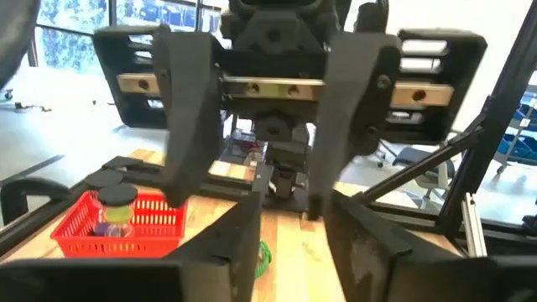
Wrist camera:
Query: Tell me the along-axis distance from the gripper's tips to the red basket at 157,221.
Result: 28.6 cm ahead.
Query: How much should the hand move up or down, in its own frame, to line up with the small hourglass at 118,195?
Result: Move 11.3 cm down.
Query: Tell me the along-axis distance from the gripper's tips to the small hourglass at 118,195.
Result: 20.9 cm ahead.
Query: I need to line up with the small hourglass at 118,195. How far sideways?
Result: About 20.5 cm left, I think.
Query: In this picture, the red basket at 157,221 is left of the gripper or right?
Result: My answer: left.
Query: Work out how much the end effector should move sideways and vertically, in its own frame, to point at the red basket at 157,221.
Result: Move 19.9 cm left and 20.4 cm down.
